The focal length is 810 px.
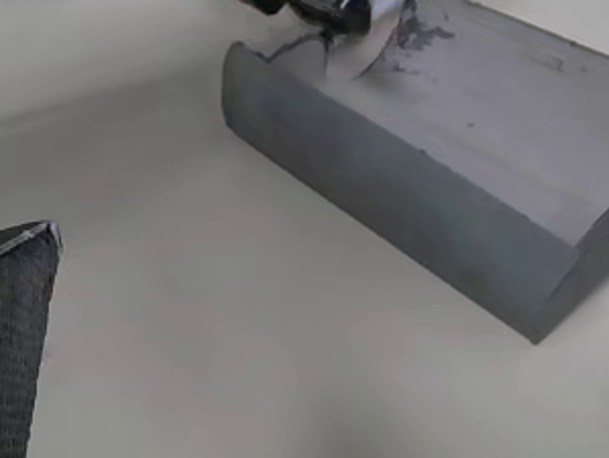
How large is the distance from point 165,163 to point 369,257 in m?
0.09

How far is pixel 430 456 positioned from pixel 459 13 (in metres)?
0.20

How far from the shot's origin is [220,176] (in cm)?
29.8

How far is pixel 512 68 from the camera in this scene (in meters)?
0.32

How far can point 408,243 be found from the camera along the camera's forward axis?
266 millimetres

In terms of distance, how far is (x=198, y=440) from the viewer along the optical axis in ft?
0.69

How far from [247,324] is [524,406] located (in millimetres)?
81

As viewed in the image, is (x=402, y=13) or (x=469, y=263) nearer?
(x=469, y=263)

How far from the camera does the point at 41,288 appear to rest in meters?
0.09

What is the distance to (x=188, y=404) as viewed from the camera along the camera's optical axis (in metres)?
0.22

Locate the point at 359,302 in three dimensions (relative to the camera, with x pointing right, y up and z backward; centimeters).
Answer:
(1.7, -2.2, -25.1)

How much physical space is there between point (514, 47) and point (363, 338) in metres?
0.15

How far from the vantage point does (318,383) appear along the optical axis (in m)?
0.23

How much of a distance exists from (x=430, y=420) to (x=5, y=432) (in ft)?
0.51

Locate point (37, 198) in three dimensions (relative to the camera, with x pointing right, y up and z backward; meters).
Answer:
(-0.096, 0.011, -0.284)

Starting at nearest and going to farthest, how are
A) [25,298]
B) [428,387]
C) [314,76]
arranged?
[25,298], [428,387], [314,76]

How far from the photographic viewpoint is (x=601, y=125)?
0.30m

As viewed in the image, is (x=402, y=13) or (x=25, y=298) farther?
(x=402, y=13)

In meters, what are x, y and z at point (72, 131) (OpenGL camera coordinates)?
(-0.093, 0.039, -0.316)

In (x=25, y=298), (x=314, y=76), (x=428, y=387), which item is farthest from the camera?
(x=314, y=76)

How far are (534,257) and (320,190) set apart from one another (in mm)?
85

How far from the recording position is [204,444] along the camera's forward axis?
0.21 m
